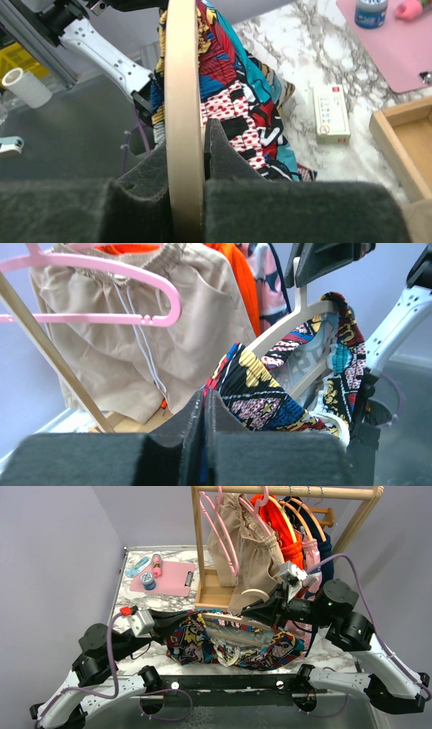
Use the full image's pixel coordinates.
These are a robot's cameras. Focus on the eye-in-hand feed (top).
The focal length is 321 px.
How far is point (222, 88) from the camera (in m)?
0.228
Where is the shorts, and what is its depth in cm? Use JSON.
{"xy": [231, 96], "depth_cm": 22.7}
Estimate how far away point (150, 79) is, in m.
0.587
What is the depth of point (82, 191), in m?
0.033
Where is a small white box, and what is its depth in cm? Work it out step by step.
Pixel: (331, 113)
Opposite edges: (328, 84), (334, 144)
Size in the image = √((334 − 328)² + (144 − 84)²) = 60 px
Physical size ≈ 11.5 cm
Depth = focal length × physical size / size in the image = 321 × 11.5 / 60 = 61.5 cm
